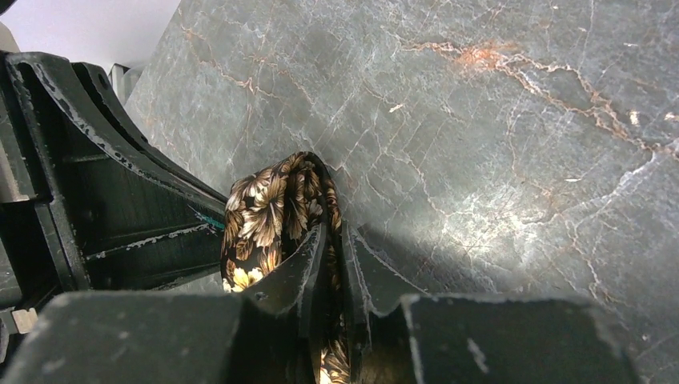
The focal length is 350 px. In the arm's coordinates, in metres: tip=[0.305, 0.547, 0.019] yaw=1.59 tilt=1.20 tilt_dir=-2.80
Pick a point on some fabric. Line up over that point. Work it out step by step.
Fabric: pixel (283, 199)
Spot straight below the gripper: (335, 232)
Error right in the picture ~ -0.009 m
Error up in the picture ~ 0.012 m
Picture right, in the arm's axes = (cos(yaw), sin(yaw)) = (cos(1.59), sin(1.59)) = (-0.019, 1.000)
Picture up, in the arm's axes = (-sin(yaw), cos(yaw)) = (-1.000, -0.019)
Move = error right * picture right + error up * picture up = -0.009 * (-0.019, 1.000) + 0.012 * (-1.000, -0.019) = (-0.012, -0.009) m
Goal = tip + move = (0.305, 0.547) + (-0.012, -0.009) = (0.293, 0.538) m
Distance to move = sqrt((-0.012)**2 + (-0.009)**2) = 0.015 m
Already lined up (within 0.02 m)? 0.015 < 0.02, so yes
